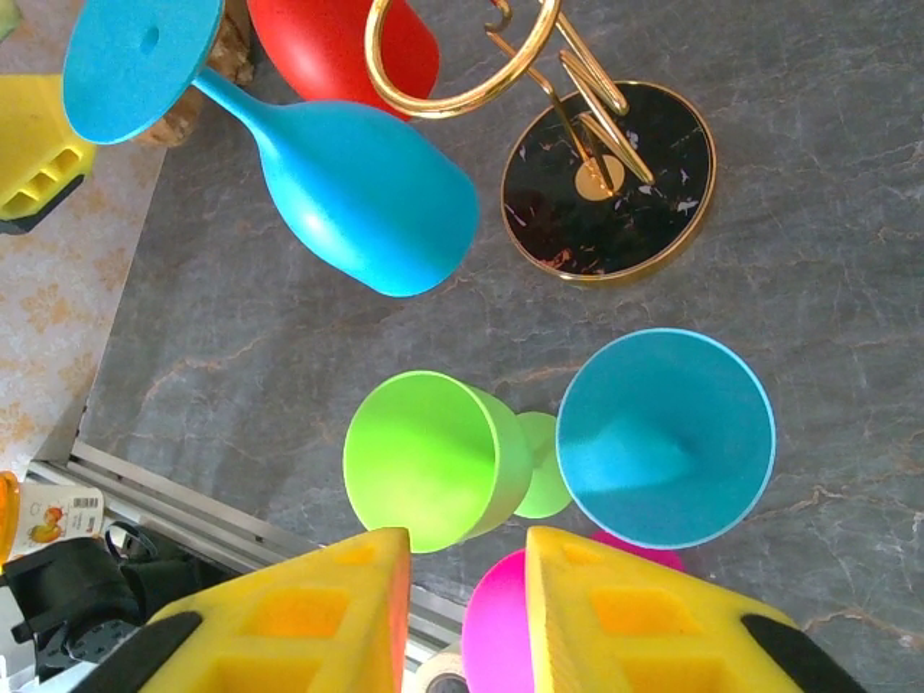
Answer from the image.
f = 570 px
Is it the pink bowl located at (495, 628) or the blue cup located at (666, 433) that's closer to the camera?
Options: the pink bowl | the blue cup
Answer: the pink bowl
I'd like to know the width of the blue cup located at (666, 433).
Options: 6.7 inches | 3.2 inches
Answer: 3.2 inches
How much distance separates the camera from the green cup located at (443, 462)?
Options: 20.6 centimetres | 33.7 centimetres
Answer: 33.7 centimetres
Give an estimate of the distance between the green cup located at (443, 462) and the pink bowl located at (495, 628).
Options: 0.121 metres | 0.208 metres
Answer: 0.121 metres
